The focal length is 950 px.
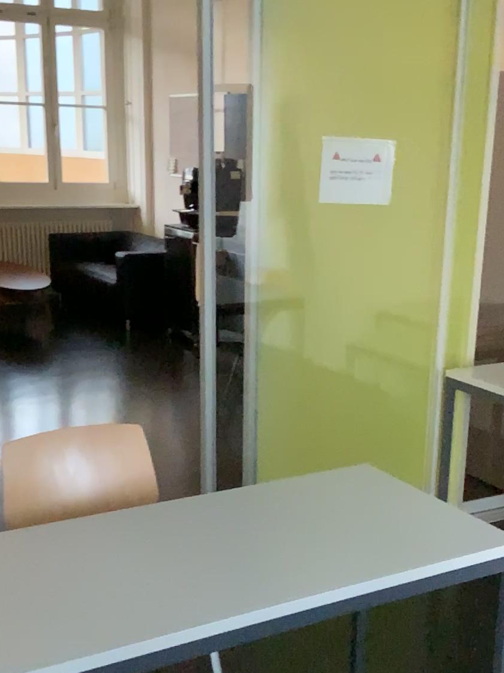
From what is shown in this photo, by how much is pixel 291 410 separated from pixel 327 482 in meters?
1.10

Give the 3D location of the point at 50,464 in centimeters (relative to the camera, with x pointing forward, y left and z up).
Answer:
(252, 54, -34)

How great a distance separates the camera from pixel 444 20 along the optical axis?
139 inches

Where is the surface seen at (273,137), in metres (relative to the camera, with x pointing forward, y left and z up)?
(3.31, -0.08, 0.68)

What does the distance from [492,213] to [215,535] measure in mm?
2665

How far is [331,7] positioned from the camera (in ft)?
10.9

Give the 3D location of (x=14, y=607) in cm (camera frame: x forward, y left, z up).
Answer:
(177, 45, -51)

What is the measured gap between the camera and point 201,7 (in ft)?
10.4

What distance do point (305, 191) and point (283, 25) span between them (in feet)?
1.81

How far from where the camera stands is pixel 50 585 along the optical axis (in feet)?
6.13

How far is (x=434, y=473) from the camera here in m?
3.92

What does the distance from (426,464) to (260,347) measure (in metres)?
0.96

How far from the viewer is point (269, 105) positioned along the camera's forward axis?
10.8 feet

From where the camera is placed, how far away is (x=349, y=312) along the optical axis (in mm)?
3608

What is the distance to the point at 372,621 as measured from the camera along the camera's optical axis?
322 cm

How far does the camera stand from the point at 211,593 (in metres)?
1.84
